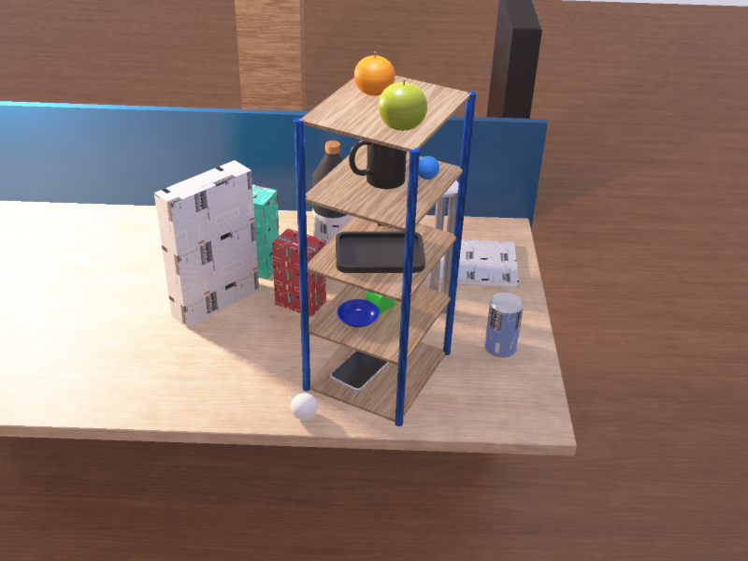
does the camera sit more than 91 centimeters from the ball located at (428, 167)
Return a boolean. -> true
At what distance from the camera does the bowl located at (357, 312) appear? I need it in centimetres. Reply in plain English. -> Estimated at 169 centimeters.
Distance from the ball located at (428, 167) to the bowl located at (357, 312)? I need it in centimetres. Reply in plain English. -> About 33 centimeters, straight-line.
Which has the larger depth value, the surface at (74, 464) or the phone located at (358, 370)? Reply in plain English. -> The surface at (74, 464) is more distant.
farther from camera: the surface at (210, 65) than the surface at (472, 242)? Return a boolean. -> true
